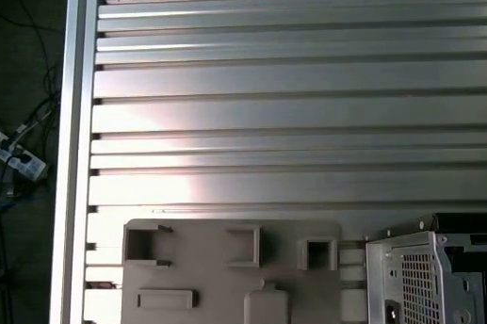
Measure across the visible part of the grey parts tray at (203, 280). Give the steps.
Real span ~ 21.6 cm
Edge pixels: (122, 303), (339, 303)
Span in pixels = 339 - 122 = 217 px
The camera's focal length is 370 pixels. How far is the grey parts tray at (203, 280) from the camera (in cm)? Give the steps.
Distance = focal length * real span / span in pixels = 370 * 21.6 / 217 = 36.8 cm
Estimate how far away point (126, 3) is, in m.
0.422
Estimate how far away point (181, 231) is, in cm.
38.0
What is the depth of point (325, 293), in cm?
36.7
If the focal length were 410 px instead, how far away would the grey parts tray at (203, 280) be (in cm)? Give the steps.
Distance = focal length * real span / span in pixels = 410 * 21.6 / 217 = 40.8 cm
